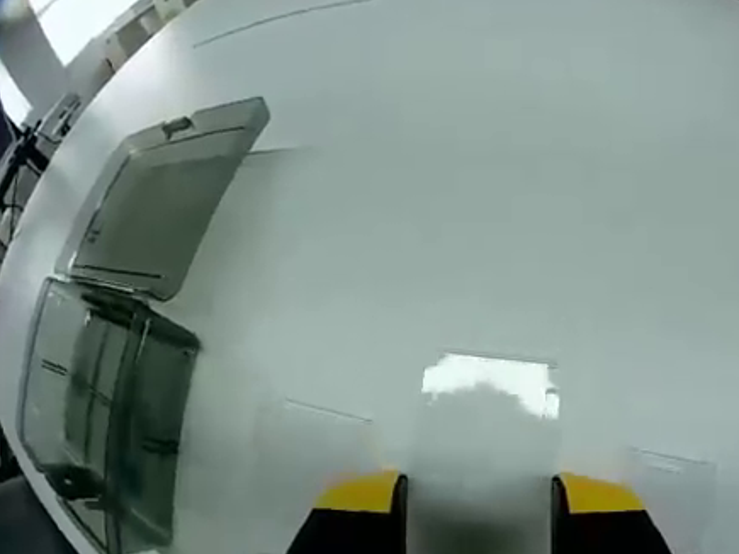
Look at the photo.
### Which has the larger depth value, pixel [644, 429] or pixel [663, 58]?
pixel [663, 58]

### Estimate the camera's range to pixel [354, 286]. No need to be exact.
16cm

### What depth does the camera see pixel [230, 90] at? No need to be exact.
28cm

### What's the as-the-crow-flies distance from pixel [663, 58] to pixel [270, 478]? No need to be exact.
41cm

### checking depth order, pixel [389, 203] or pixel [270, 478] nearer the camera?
pixel [270, 478]

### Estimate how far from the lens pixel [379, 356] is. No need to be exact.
14cm

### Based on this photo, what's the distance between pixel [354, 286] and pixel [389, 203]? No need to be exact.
5cm

